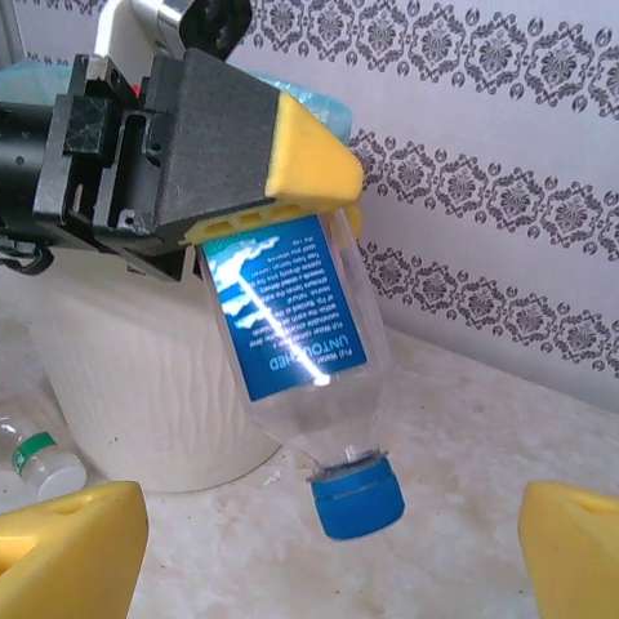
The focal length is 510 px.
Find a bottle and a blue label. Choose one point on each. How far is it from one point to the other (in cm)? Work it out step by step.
Bottle: pixel (295, 303), depth ~ 16.6 cm
Blue label: pixel (293, 329), depth ~ 16.4 cm
Difference across the image ~ 0.8 cm
Depth difference = 16.6 - 16.4 = 0.2 cm
Distance = sqrt(difference across the image**2 + depth difference**2) = sqrt(0.8**2 + 0.2**2) = 0.8 cm
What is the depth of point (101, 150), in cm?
15.6
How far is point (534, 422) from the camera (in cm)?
55.8
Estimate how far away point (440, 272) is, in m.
0.623
